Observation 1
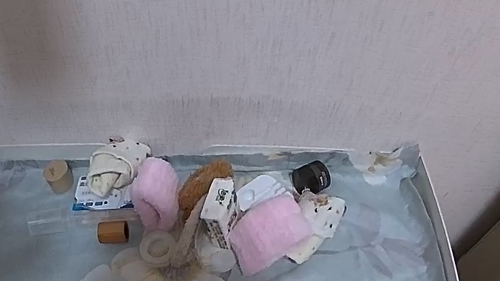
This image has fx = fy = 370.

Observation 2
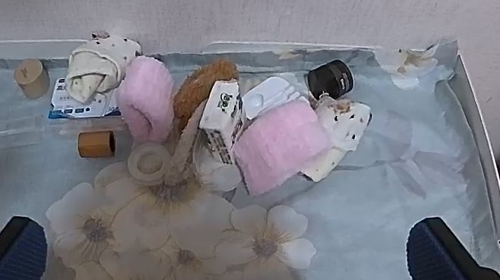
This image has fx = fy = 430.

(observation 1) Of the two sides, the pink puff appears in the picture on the left.
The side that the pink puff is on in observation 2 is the left.
